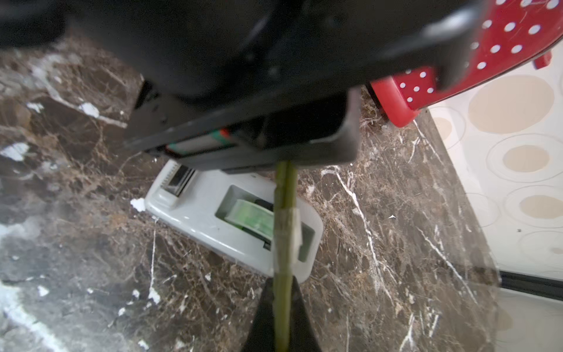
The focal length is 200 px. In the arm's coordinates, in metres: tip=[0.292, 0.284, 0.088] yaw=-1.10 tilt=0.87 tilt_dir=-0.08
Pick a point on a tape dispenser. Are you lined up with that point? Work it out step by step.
Tape dispenser: at (210, 213)
Spot straight below the gripper: (232, 263)
Offset right in the picture ≈ -0.029 m
Offset up in the picture ≈ 0.034 m
Picture right, in the arm's axes = (cos(yaw), sin(yaw)) = (cos(-1.10), sin(-1.10)) = (0.454, -0.891)
Picture up, in the arm's axes = (-sin(yaw), cos(yaw)) = (0.891, 0.454)
Move = offset right × picture right + offset up × picture up = -0.029 × (0.454, -0.891) + 0.034 × (0.891, 0.454) = (0.017, 0.041) m
Target = tip + move = (0.292, 0.284) + (0.017, 0.041) = (0.309, 0.325) m
Distance to move = √(0.017² + 0.041²) = 0.044 m
Lined up (within 0.02 m)? 0.044 ≥ 0.02, so no
